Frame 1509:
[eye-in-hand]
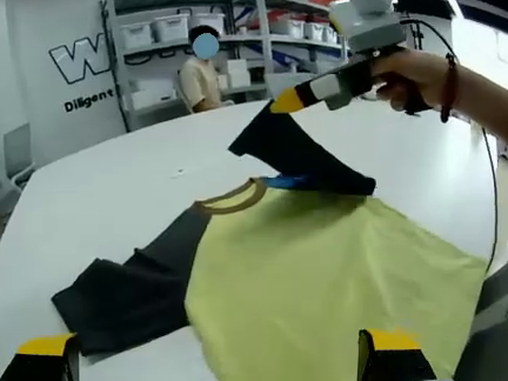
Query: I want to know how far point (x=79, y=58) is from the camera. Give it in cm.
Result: 179.7
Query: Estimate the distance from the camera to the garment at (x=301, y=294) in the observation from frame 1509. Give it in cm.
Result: 24.9
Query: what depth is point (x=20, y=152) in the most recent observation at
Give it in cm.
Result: 130.8
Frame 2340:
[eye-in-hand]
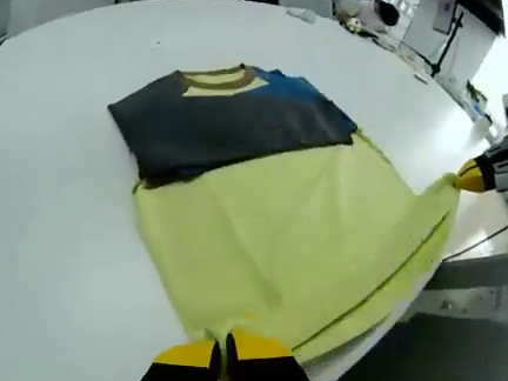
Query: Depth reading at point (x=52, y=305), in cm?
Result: 13.2
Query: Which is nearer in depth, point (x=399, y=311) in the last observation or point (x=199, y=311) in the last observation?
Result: point (x=199, y=311) in the last observation
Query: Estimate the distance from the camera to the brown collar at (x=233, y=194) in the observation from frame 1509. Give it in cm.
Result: 43.4
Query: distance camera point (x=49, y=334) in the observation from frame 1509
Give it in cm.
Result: 18.2
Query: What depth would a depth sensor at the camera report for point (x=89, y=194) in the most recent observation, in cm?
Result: 19.8
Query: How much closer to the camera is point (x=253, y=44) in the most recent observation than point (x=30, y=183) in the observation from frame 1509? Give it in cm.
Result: 11.4
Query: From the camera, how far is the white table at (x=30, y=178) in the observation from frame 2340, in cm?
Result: 18.8
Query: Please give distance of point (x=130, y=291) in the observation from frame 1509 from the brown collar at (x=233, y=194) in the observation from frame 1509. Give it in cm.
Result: 24.1
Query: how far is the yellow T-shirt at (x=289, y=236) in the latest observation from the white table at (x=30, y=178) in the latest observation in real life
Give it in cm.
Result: 27.5
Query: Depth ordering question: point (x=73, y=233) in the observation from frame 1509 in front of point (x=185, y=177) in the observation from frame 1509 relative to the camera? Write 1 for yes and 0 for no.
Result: 1
